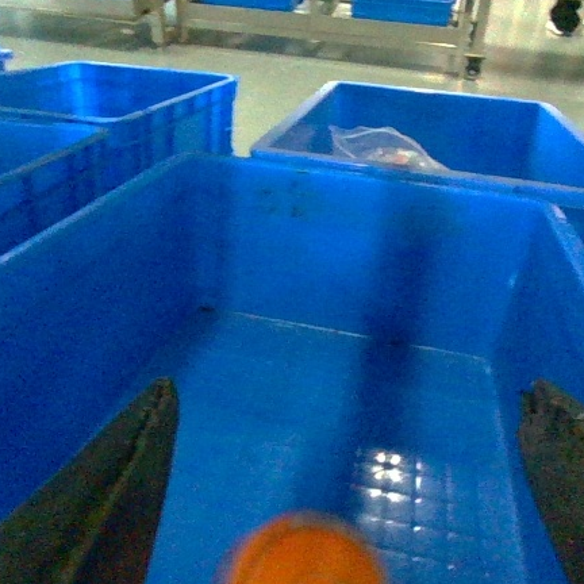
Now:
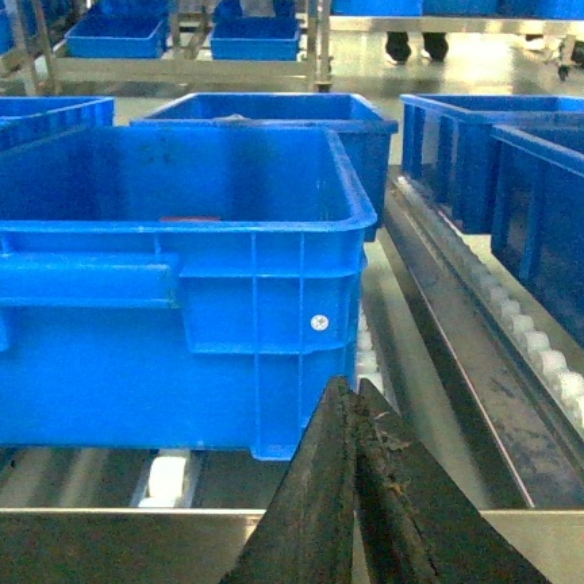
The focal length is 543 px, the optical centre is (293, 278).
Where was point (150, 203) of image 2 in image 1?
[265, 265]
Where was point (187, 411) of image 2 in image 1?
out of view
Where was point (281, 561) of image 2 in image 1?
on the gripper
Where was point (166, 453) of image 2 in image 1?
out of view
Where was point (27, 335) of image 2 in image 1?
out of view
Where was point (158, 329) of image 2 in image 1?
out of view
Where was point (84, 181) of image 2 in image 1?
[181, 232]
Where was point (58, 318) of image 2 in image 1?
out of view
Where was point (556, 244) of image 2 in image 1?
out of view
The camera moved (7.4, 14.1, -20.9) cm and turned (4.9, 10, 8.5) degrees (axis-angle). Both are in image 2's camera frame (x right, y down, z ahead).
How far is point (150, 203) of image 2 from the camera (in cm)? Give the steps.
Same point in image 1: (265, 265)
Lens distortion: small
Without the rotation = (265, 265) rotated by (-4.9, -10, -8.5) degrees = (170, 323)
Shift in y = 323 - 203 = 120 px
Pixels from centre = 323 - 278 = 45 px
Depth = (focal length * move down - pixels from centre * move ahead) / shift = (543 * 14.1 - 45 * (-20.9)) / 120 = (7656.3 - (-940.5)) / 120 = 8596.8 / 120 = 71.6 cm
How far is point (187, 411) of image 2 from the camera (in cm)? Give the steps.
Same point in image 1: out of view, so can't triangulate
Depth by eye: about 34.5 cm
